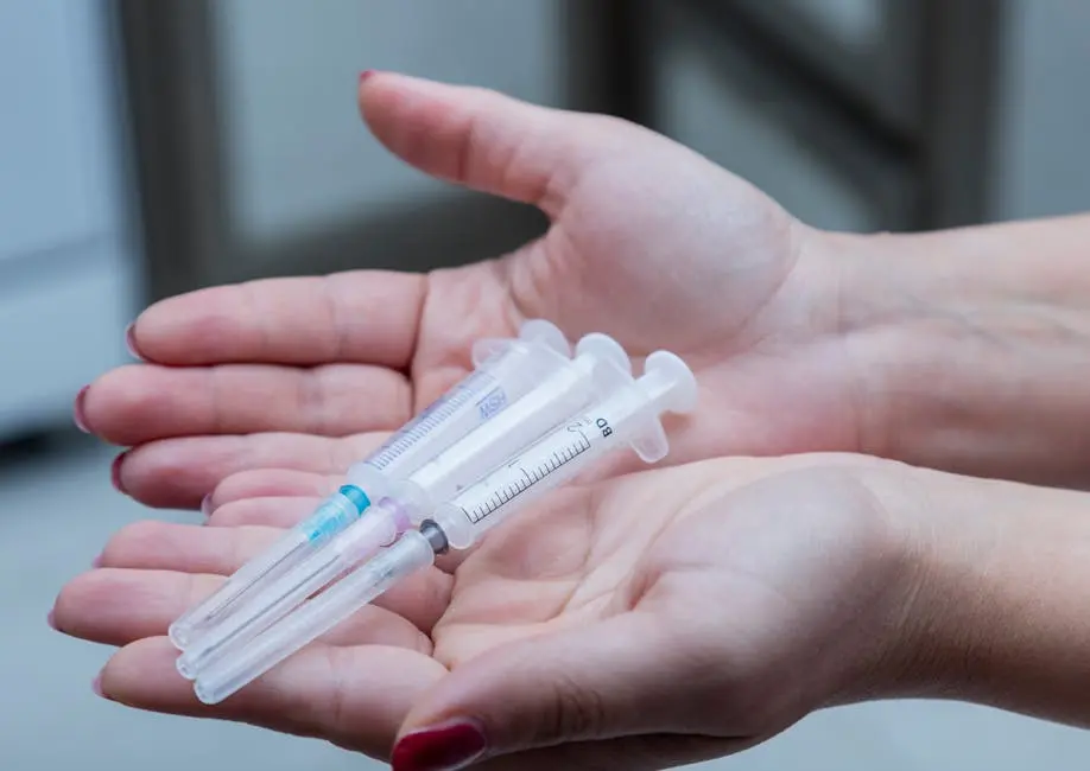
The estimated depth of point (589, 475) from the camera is 0.466 metres.
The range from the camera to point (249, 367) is 0.487 metres.
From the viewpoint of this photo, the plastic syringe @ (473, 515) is 0.428 metres away.
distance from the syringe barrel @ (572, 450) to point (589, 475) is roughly 0.021 metres
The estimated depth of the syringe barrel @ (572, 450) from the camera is 0.446 metres.
